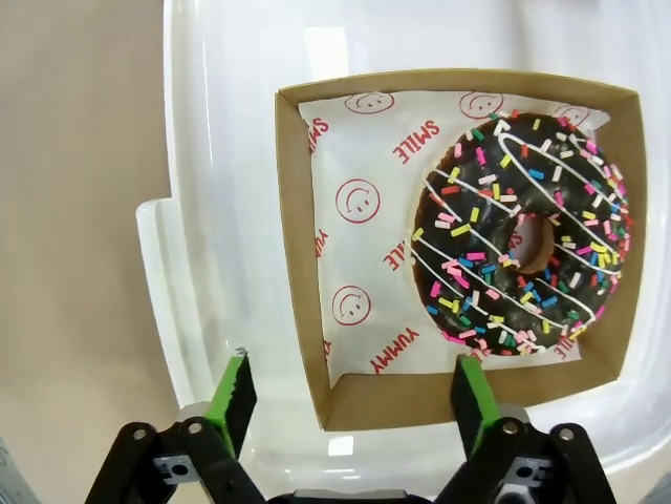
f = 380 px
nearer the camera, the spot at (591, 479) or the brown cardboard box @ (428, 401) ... spot at (591, 479)
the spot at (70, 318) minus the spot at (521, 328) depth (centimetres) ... 5.5
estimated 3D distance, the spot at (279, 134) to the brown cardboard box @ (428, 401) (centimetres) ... 12.8
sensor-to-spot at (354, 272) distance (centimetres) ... 16.2
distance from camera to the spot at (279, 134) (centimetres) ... 12.1
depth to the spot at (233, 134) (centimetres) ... 14.8
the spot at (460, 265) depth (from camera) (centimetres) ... 12.0
